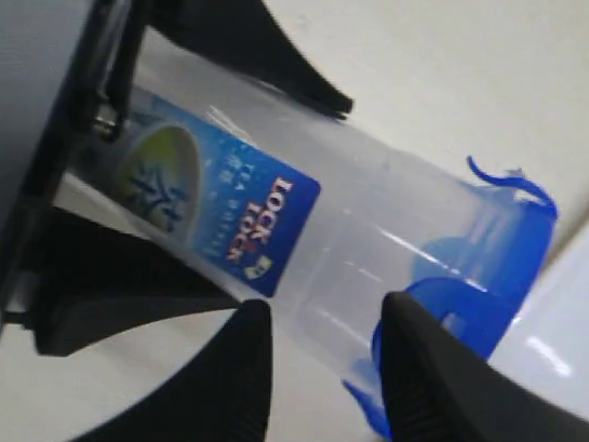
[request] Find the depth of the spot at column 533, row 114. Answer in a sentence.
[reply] The spot at column 533, row 114 sits about 25.9 cm away.
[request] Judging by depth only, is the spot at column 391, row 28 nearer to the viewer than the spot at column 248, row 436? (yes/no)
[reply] No.
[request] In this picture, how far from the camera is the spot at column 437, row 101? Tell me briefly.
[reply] Roughly 25.4 cm from the viewpoint.
